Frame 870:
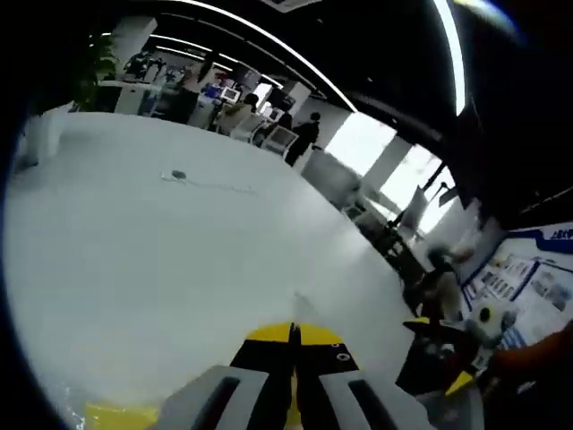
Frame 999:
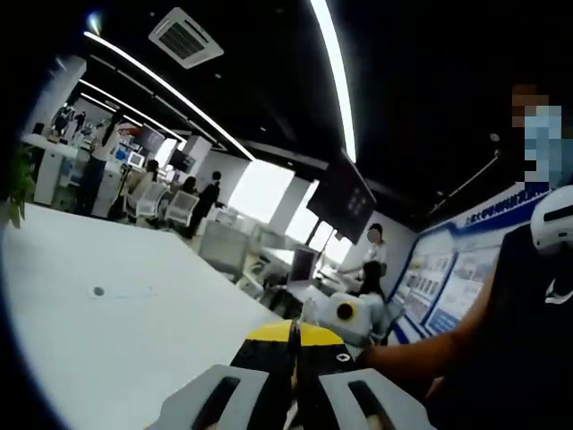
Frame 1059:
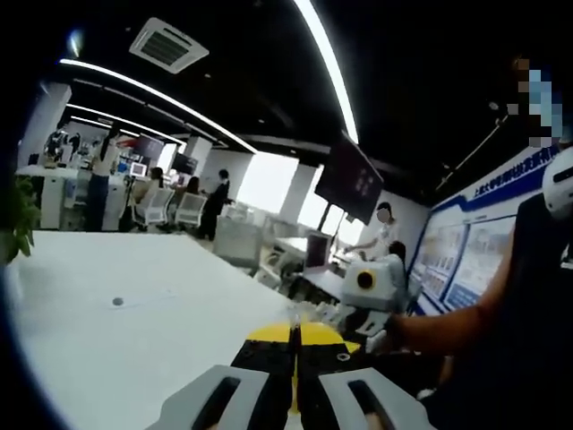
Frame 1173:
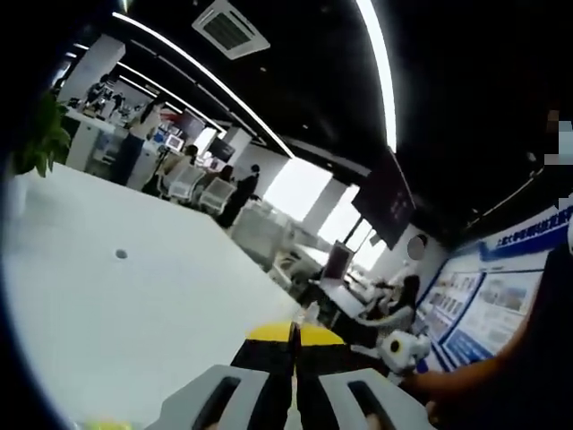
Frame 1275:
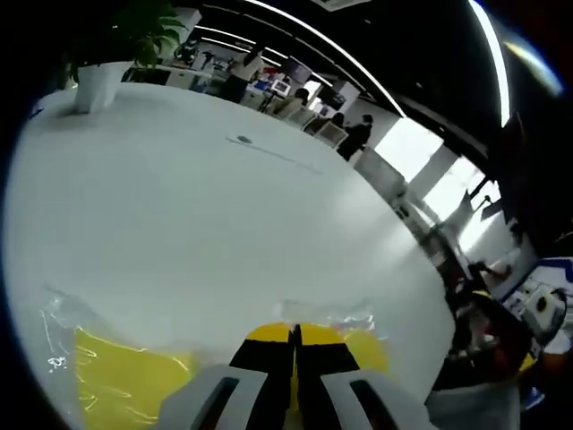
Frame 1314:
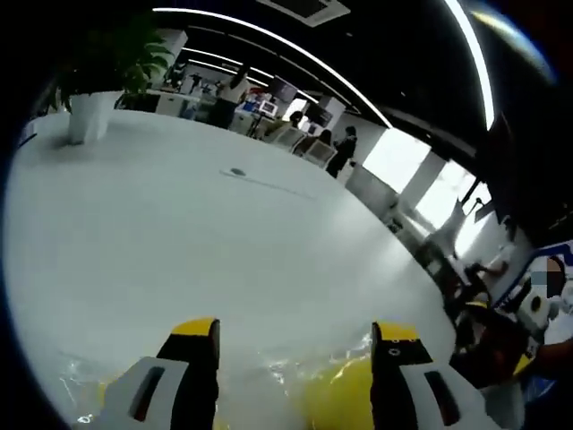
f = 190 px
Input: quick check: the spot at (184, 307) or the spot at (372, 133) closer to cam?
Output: The spot at (184, 307)
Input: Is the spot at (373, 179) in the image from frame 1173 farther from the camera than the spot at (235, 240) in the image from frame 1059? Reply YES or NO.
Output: NO
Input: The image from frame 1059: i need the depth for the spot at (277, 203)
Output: 5051 millimetres
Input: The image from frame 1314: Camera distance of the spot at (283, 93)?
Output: 2511 millimetres
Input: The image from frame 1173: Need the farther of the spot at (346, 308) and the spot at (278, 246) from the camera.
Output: The spot at (278, 246)
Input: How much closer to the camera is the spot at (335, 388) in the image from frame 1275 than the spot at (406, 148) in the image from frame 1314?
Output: 4000 millimetres
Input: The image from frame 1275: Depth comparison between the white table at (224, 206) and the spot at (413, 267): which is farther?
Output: The spot at (413, 267)
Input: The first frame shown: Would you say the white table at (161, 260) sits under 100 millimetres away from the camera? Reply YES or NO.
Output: NO
